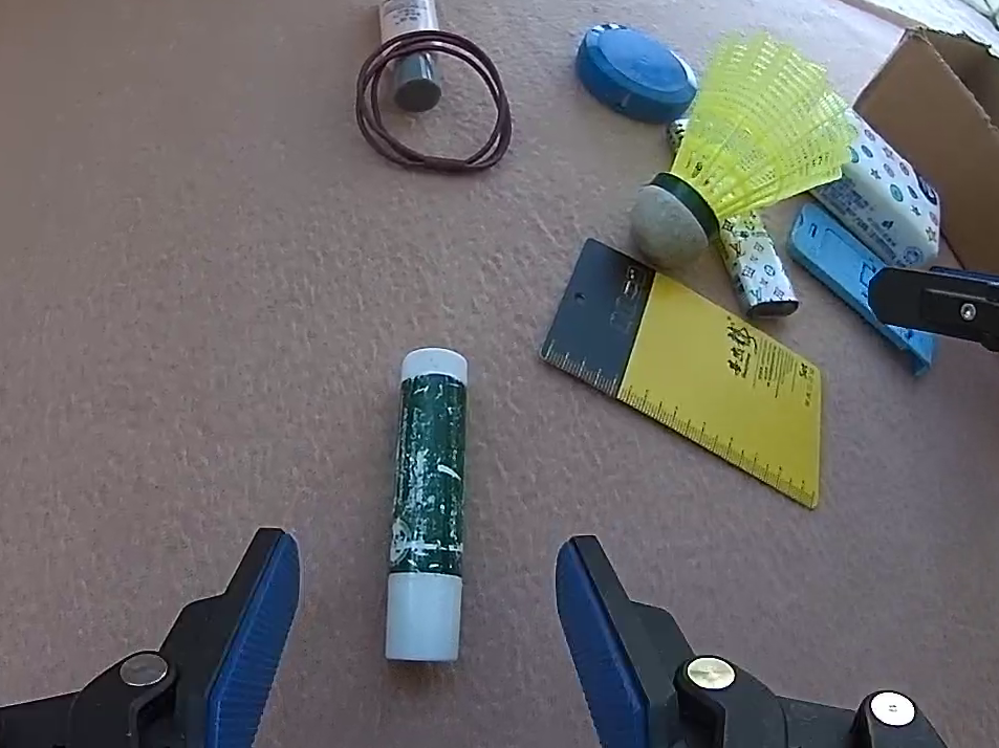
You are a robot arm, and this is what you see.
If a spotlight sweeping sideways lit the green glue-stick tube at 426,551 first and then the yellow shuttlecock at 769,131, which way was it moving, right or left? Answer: right
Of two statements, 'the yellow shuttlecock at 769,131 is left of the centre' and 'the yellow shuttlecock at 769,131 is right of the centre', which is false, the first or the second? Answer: the first
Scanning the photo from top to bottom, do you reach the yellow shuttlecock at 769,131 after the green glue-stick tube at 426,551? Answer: no
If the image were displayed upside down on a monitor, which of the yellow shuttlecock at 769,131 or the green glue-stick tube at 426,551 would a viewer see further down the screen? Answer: the yellow shuttlecock
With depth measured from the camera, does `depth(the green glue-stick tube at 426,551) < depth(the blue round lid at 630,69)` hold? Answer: yes
